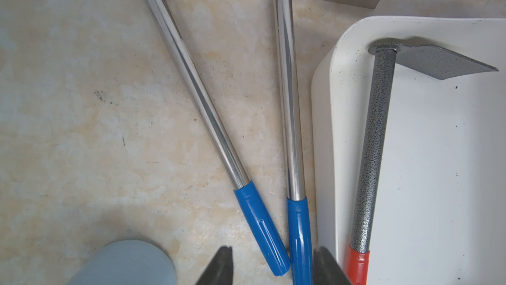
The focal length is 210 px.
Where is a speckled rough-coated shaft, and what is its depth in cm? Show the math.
Position in the image: (385, 55)
Edge pixels: (357, 251), (387, 46)
Size in the image = √((387 - 357)² + (251 - 46)²) = 207 px
True size ≈ 21.4 cm
Depth = focal length · true size / size in the image = 210 · 21.4 / 207 = 21.7 cm
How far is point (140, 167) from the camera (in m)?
0.242
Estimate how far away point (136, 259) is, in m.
0.213
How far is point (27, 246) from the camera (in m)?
0.227
